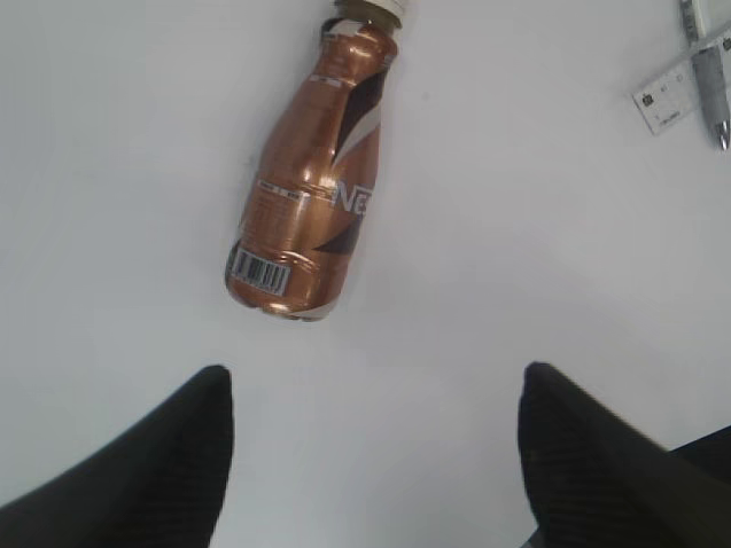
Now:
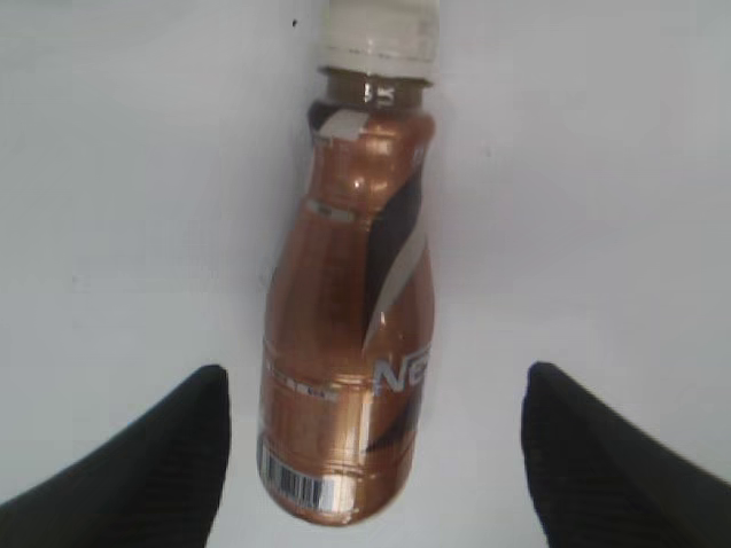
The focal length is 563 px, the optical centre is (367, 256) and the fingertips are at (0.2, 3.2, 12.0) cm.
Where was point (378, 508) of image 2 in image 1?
[313, 305]
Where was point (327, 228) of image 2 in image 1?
[322, 89]
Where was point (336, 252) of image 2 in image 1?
[325, 104]
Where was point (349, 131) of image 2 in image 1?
[349, 31]
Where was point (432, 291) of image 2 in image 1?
[377, 157]
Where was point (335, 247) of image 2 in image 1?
[325, 100]
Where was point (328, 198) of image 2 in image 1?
[327, 72]
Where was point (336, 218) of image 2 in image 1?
[329, 83]
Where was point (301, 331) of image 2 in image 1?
[292, 150]
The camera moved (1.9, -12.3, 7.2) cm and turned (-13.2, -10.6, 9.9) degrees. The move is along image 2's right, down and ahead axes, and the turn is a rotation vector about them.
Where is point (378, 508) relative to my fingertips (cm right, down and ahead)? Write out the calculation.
Match in image 1: (313, 305)
Lens distortion: small
With the camera's turn undone = (313, 305) rotated by (13.2, 10.6, -9.9) degrees = (415, 174)
Parallax in y = 174 - 508 = -334 px
Pixels from centre = 174 - 256 = -82 px
Depth = (focal length × move down - pixels from centre × move ahead) / parallax = (563 × (-12.3) - (-82) × 7.2) / (-334) = (-6924.9 - (-590.4)) / (-334) = -6334.5 / (-334) = 19.0 cm
Right of the camera = (x - centre x) × depth / focal length = (378 - 367) × 19.0 / 563 = 0.4 cm
Down from the camera = (y - centre y) × depth / focal length = (508 - 256) × 19.0 / 563 = 8.5 cm
Offset = (right, down, depth) - fingertips = (0.4, 8.5, 19.0) - (0.2, 3.2, 12.0) = (0.2, 5.3, 7.0) cm
Would closing now pinch that exact spot? no
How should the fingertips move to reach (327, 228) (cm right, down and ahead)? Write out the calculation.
Match in image 1: (322, 89)
Lens distortion: small
With the camera's turn undone = (322, 89) rotated by (13.2, 10.6, -9.9) degrees = (384, -62)
Parallax in y = -62 - 228 = -290 px
Pixels from centre = -62 - 256 = -318 px
Depth = (focal length × move down - pixels from centre × move ahead) / parallax = (563 × (-12.3) - (-318) × 7.2) / (-290) = (-6924.9 - (-2289.6)) / (-290) = -4635.3 / (-290) = 16.0 cm
Right of the camera = (x - centre x) × depth / focal length = (327 - 367) × 16.0 / 563 = -1.1 cm
Down from the camera = (y - centre y) × depth / focal length = (228 - 256) × 16.0 / 563 = -0.8 cm
Offset = (right, down, depth) - fingertips = (-1.1, -0.8, 16.0) - (0.2, 3.2, 12.0) = (-1.3, -4.0, 4.0) cm
Would closing now pinch that exact spot? no
